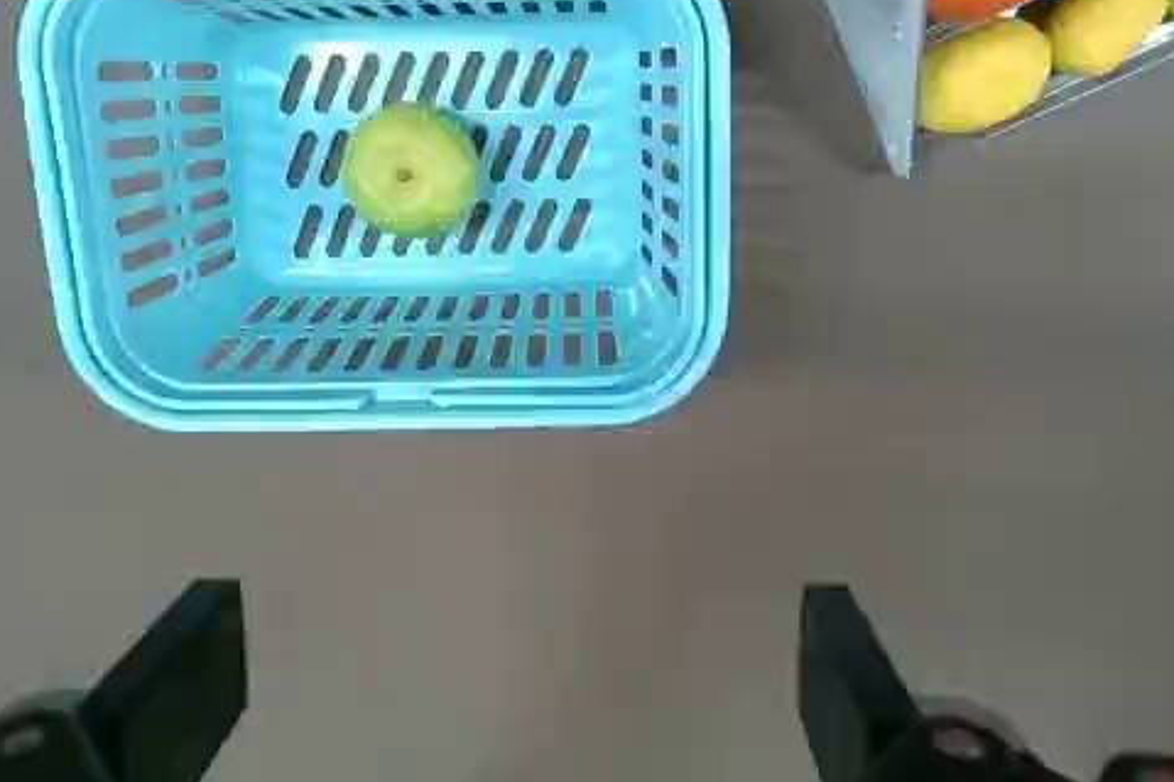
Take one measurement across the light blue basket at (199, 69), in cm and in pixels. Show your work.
Physical size ≈ 31.9 cm
Edge pixels: (34, 181), (725, 171)
Apparent size = √((725 - 34)² + (181 - 171)²) = 691 px
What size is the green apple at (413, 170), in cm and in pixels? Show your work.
Physical size ≈ 8.0 cm
Edge pixels: (344, 170), (481, 170)
Apparent size = 481 - 344 = 137 px
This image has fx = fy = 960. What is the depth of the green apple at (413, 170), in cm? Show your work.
Depth = focal length × physical size / apparent size = 960 × 8.0 / 137 = 56.1 cm
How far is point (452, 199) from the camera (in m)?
0.557
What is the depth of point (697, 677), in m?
0.692
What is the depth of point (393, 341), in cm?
53.1
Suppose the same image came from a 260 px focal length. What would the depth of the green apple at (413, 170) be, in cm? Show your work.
Depth = focal length × physical size / apparent size = 260 × 8.0 / 137 = 15.2 cm
